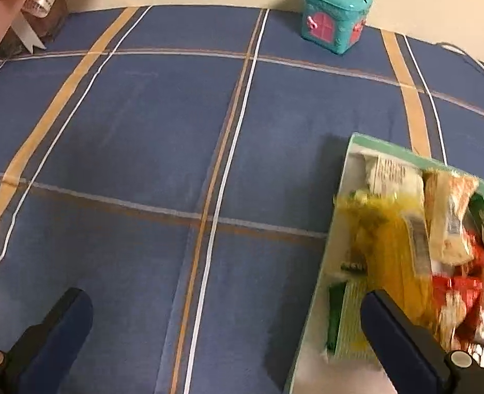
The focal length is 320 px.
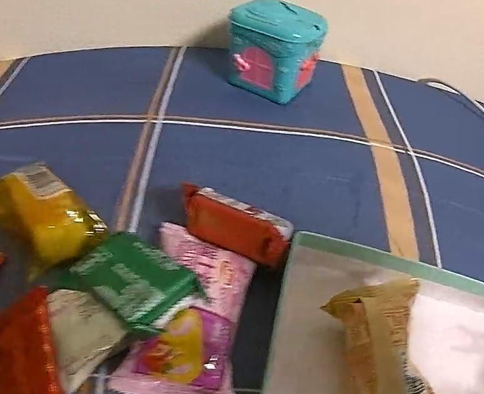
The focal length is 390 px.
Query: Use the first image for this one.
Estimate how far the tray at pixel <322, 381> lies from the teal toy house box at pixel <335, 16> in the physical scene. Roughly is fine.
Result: The actual distance between the teal toy house box at pixel <335, 16> and the tray at pixel <322, 381> is close to 40 cm.
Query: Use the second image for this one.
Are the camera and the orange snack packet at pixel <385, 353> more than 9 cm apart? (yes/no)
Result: Yes
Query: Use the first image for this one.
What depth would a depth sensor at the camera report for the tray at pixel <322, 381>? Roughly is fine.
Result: The photo places the tray at pixel <322, 381> at a depth of 20 cm.
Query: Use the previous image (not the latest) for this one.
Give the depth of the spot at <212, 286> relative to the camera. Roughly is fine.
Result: Looking through the camera, the spot at <212, 286> is about 24 cm away.
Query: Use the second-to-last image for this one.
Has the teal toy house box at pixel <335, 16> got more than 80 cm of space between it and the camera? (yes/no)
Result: No
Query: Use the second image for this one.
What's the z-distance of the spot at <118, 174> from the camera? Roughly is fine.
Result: Relative to the camera, the spot at <118, 174> sits at a depth of 29 cm.
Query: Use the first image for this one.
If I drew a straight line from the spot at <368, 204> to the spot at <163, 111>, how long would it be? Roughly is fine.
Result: A string stretched from the spot at <368, 204> to the spot at <163, 111> would measure 23 cm.
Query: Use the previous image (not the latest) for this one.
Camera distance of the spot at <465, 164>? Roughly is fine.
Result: Relative to the camera, the spot at <465, 164> sits at a depth of 30 cm.
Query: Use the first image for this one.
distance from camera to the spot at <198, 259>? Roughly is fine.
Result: Measured from the camera, the spot at <198, 259> is 25 cm away.
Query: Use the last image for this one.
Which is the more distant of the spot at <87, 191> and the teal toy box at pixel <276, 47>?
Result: Of the spot at <87, 191> and the teal toy box at pixel <276, 47>, the one with the larger depth is the teal toy box at pixel <276, 47>.
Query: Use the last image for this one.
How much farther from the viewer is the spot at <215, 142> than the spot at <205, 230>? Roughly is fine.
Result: The depth of the spot at <215, 142> minus the depth of the spot at <205, 230> comes out to 9 cm.
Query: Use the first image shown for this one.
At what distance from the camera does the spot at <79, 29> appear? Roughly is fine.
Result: The distance between the lens and the spot at <79, 29> is 44 cm.
